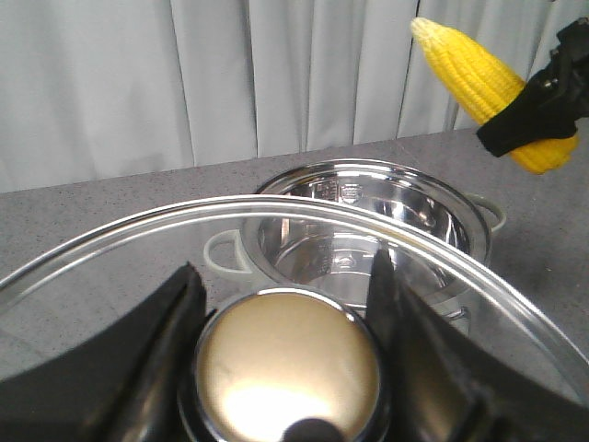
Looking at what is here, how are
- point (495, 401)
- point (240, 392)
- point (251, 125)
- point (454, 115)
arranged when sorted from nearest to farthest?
point (495, 401)
point (240, 392)
point (251, 125)
point (454, 115)

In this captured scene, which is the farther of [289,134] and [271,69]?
[289,134]

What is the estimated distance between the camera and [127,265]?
52.5 cm

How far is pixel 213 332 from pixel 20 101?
705 mm

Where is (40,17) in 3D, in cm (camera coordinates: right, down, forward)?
(-34.5, -24.8, 61.5)

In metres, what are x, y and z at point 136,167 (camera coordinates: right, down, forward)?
(-0.272, -0.057, 0.778)

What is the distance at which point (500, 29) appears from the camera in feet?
2.692

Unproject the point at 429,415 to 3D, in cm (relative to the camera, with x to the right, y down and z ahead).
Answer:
(2.3, 3.8, 8.0)

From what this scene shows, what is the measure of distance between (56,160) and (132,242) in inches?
25.11

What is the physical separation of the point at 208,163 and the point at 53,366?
0.749 metres

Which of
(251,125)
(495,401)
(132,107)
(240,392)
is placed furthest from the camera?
(251,125)

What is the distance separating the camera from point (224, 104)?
0.749m

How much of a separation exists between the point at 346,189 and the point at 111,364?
18.57 inches

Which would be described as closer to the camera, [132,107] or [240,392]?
[240,392]

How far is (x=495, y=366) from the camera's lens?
0.253ft

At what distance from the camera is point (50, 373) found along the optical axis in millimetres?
70

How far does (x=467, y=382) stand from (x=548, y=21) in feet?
3.121

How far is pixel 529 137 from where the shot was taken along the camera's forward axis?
1.126ft

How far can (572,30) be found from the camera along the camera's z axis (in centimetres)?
32.4

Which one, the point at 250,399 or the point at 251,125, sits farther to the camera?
the point at 251,125

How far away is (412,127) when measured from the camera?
897 millimetres

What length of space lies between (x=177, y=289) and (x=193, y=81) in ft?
2.154

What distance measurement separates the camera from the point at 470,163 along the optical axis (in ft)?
2.644
